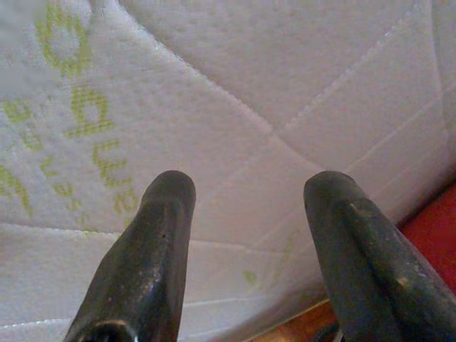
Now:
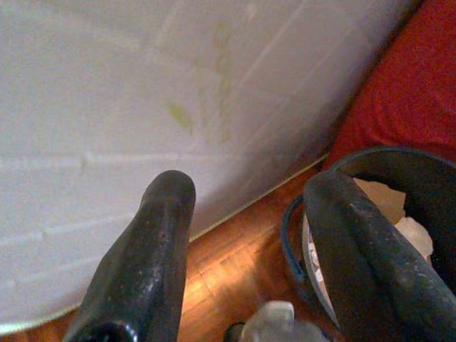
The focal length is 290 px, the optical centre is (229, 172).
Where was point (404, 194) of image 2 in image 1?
out of view
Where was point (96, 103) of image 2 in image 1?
[204, 272]
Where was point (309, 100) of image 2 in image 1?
hidden
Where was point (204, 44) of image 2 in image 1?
[288, 236]
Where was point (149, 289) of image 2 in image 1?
on the gripper
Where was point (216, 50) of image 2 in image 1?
[294, 238]
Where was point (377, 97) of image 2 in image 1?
hidden
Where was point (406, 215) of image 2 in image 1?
out of view
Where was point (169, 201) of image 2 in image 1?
on the gripper
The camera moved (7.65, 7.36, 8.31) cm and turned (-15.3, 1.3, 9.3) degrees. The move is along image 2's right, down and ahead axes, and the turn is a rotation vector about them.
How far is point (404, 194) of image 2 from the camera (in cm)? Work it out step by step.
Same point in image 1: out of view, so can't triangulate
Depth by eye ~ 46.9 cm
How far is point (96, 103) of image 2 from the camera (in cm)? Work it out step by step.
Same point in image 1: (204, 272)
Lens distortion: small
With the camera's turn undone = (204, 272) rotated by (15.3, -1.3, -9.3) degrees = (208, 194)
Shift in x = 208 - 96 = 112 px
Pixels from centre = 208 - 229 = -21 px
Depth = (focal length * move right - pixels from centre * move ahead) / shift = (290 * 7.65 - (-21) * 8.31) / 112 = (2218.5 - (-174.51)) / 112 = 2393.01 / 112 = 21.4 cm
